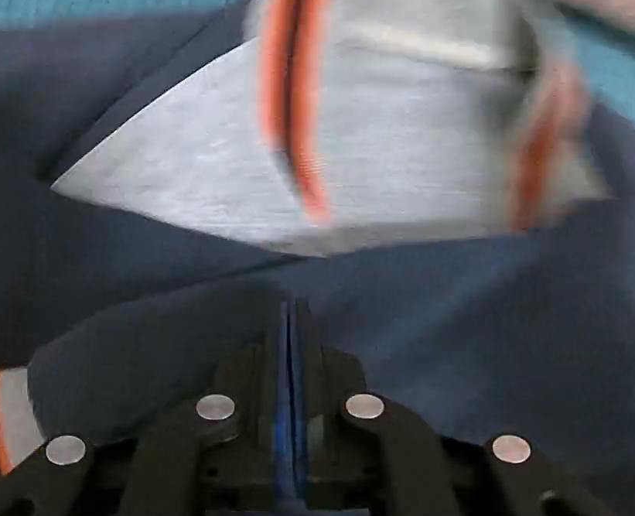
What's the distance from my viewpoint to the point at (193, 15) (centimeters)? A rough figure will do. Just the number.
16
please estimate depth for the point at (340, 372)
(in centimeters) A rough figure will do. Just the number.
10
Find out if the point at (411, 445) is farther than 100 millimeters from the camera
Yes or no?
no
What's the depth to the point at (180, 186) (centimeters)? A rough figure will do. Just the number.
16
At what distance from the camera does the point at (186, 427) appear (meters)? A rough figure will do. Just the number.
0.08
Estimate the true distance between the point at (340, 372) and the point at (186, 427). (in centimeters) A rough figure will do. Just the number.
3
